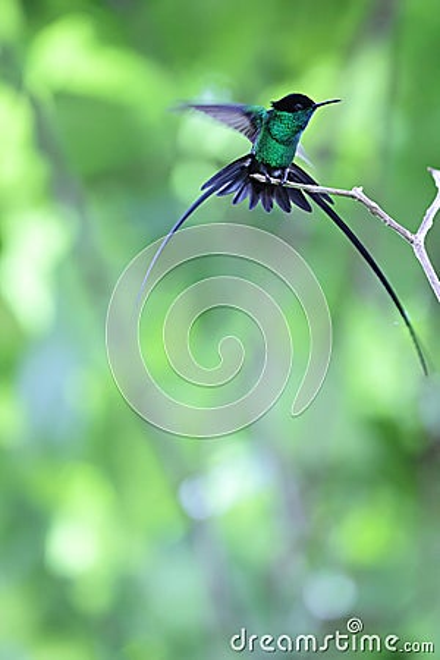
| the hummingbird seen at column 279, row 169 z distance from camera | 87.5cm |
